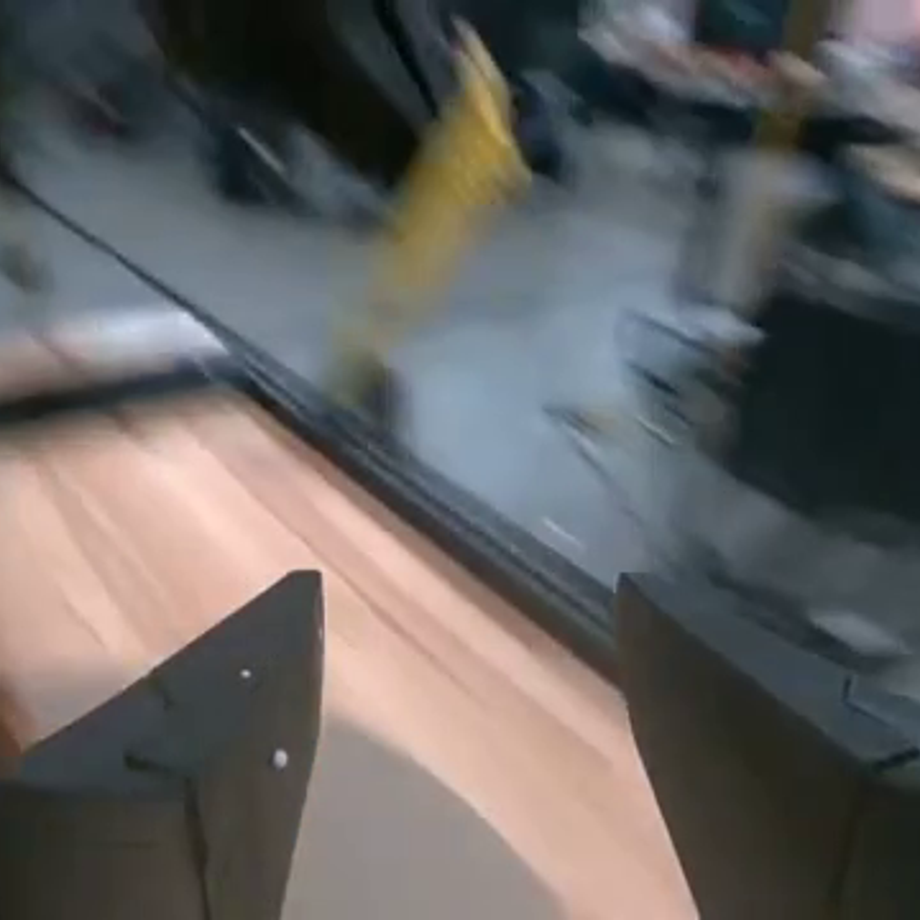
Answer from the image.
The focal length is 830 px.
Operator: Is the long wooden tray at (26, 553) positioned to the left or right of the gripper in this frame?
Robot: left
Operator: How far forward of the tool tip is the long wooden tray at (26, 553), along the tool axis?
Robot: 0.317m
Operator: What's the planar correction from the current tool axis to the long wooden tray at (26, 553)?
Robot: left 0.222m, then down 0.154m
